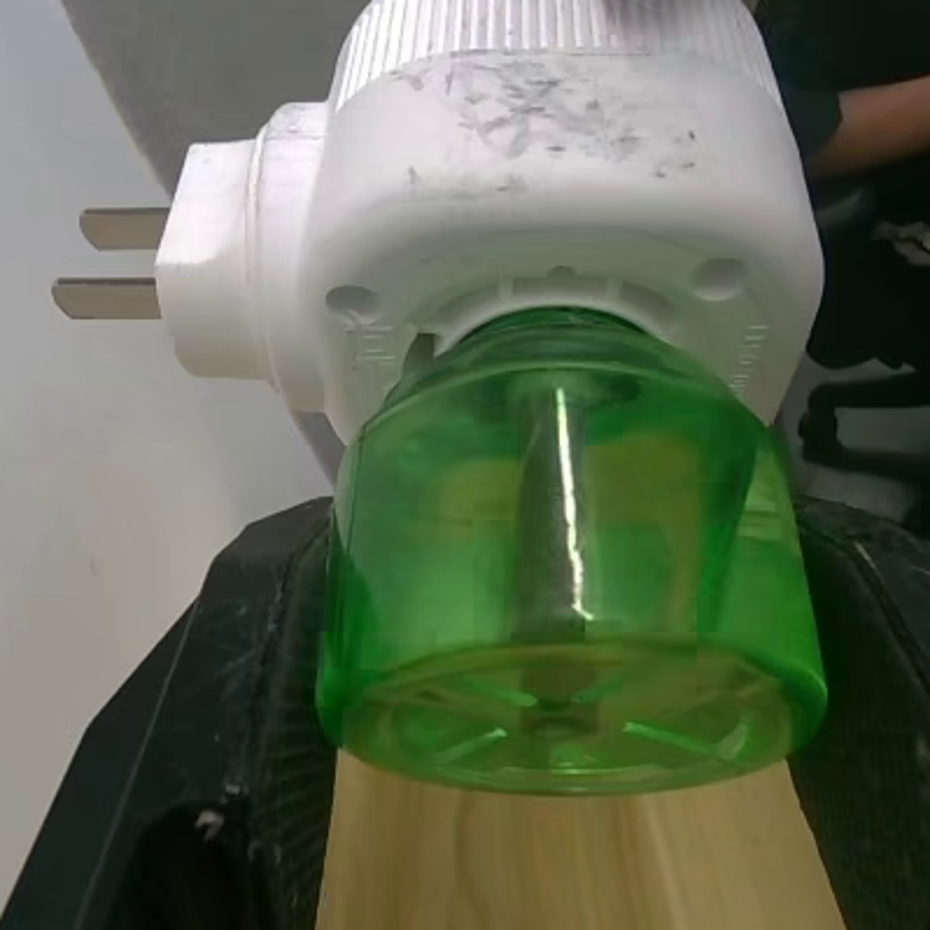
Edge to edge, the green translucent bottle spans 3.8 centimetres.
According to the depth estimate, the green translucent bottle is 6.4 centimetres from the camera.
